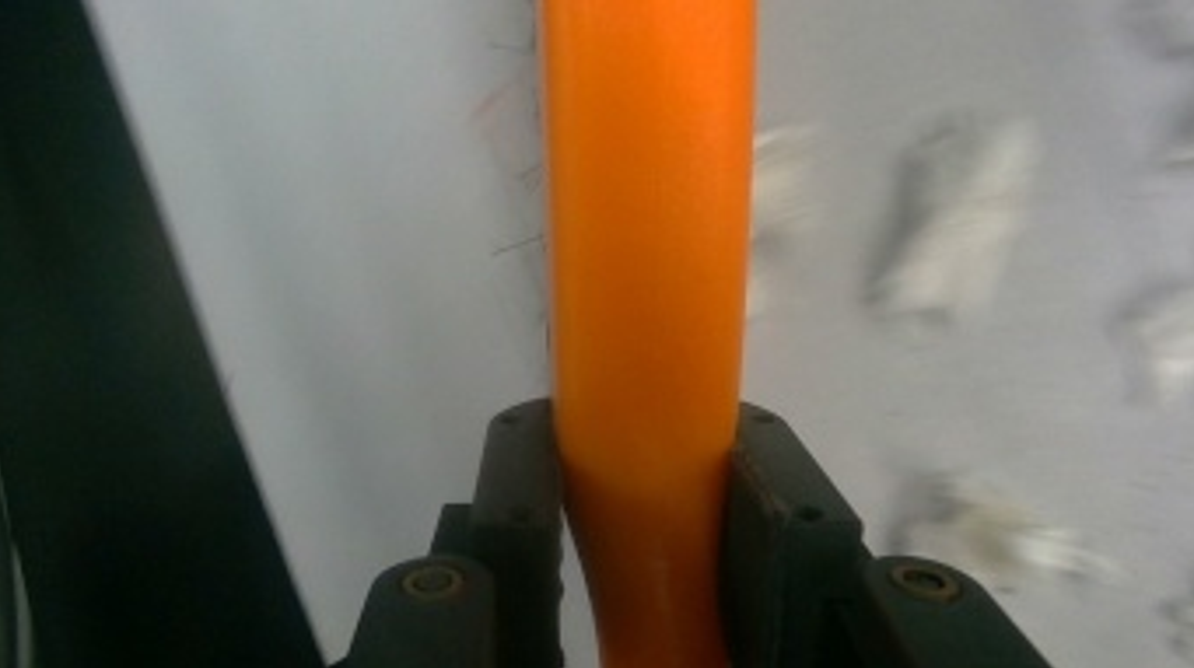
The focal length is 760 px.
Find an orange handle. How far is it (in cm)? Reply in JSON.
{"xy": [649, 61], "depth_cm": 7.9}
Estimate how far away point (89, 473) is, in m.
0.20
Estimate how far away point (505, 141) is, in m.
0.17
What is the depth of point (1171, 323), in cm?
14.8
